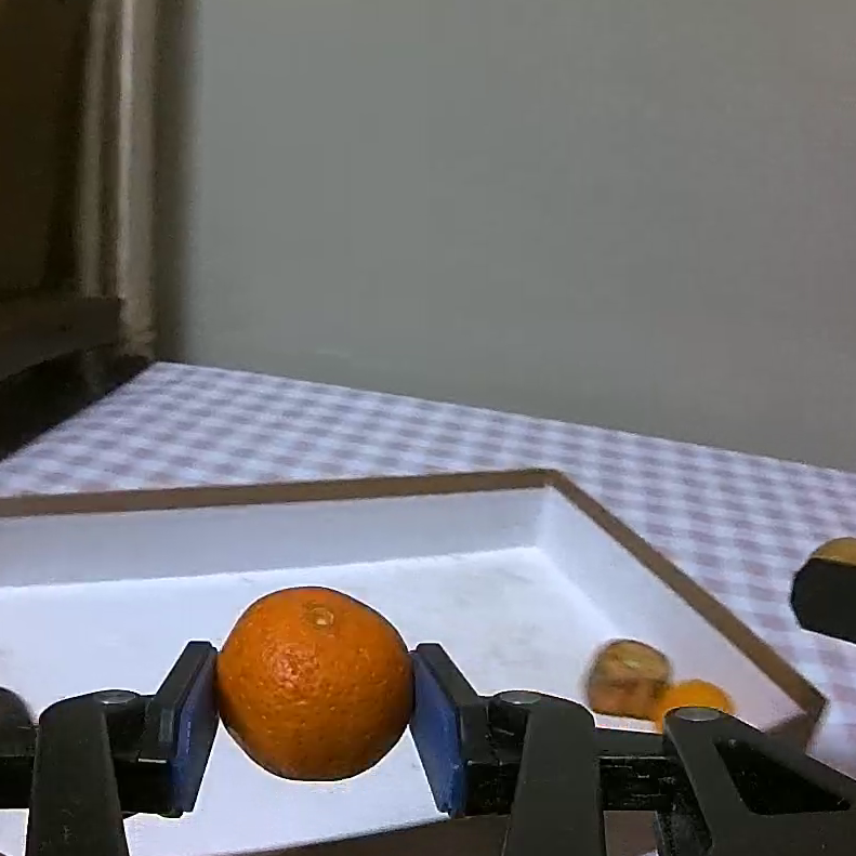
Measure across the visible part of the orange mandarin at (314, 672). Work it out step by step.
True span ≈ 3.5 cm
Edge pixels: (314, 587), (314, 782)
Apparent span = 782 - 587 = 195 px
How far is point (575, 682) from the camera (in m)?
0.32
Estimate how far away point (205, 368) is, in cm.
71.4
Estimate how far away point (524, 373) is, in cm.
66.7
